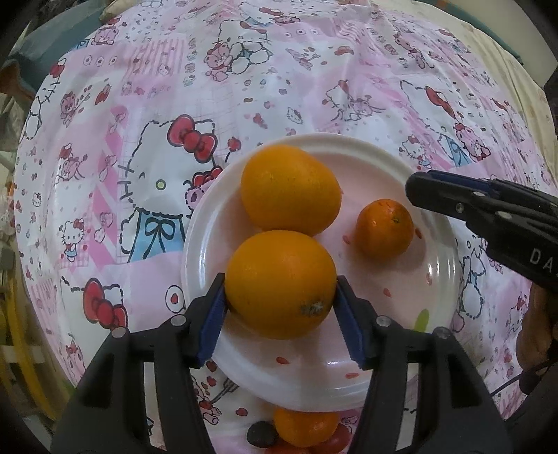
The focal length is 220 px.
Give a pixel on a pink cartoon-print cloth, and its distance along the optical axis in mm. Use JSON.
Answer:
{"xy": [139, 174], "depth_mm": 150}

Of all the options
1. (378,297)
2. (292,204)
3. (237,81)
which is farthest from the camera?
(237,81)

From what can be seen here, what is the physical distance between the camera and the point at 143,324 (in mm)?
112

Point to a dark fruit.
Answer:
[262, 434]

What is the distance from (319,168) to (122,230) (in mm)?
152

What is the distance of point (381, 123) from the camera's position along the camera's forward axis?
0.607 ft

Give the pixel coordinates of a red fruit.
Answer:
(336, 441)

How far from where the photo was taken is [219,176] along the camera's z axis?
0.140 metres

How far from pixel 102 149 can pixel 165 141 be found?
7.4 centimetres

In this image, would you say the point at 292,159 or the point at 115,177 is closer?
the point at 292,159

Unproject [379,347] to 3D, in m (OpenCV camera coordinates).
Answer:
(0.035, 0.044, 0.061)

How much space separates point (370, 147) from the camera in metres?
0.156

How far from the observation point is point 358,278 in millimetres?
147

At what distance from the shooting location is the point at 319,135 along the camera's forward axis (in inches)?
6.08

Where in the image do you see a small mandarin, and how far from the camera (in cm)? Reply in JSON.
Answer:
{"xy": [384, 226], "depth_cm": 12.8}

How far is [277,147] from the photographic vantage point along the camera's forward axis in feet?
0.398

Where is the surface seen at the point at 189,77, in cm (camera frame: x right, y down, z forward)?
(-10.5, -17.1, 19.2)

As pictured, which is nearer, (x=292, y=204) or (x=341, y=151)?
(x=292, y=204)

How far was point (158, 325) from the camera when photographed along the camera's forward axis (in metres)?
0.115

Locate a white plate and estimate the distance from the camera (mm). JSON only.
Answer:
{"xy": [315, 139], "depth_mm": 154}

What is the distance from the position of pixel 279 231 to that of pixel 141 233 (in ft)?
0.356

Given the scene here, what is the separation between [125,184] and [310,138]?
158 mm
